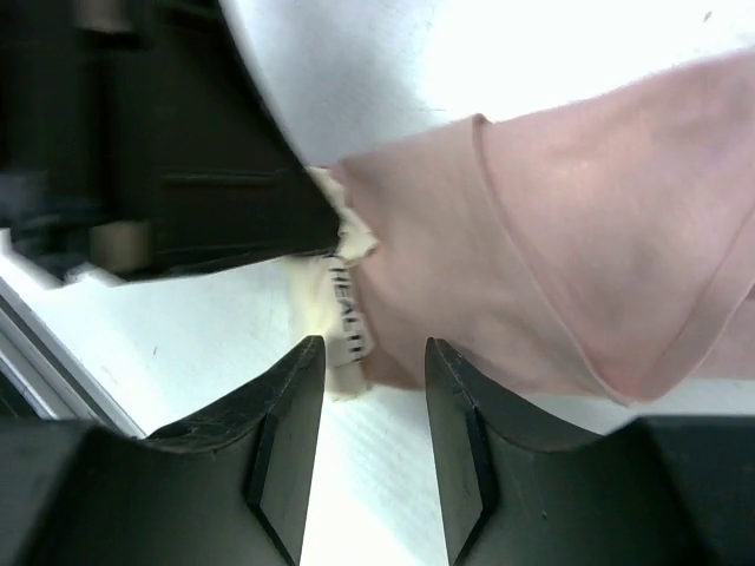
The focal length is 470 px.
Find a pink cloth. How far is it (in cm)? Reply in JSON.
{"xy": [572, 242], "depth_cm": 13.8}
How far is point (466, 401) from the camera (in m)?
0.090
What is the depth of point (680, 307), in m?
0.125
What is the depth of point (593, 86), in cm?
14.4
